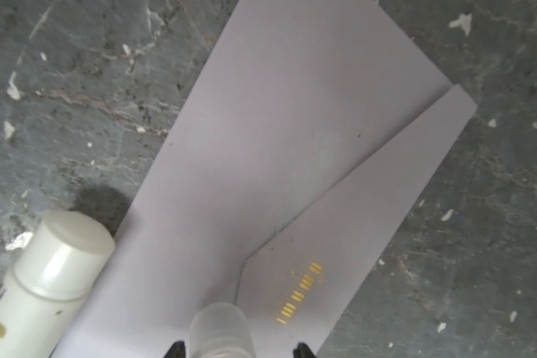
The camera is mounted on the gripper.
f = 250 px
1. To stack the translucent white cap at x=58, y=267 on top of the envelope, which way across the picture must the translucent white cap at x=58, y=267 be moved, right or left?
a) right
b) left
a
2. Asked to hand over the right-hand one of the two as seen in the picture, which would you give, the translucent white cap at x=58, y=267 or the envelope?
a) the envelope
b) the translucent white cap
a
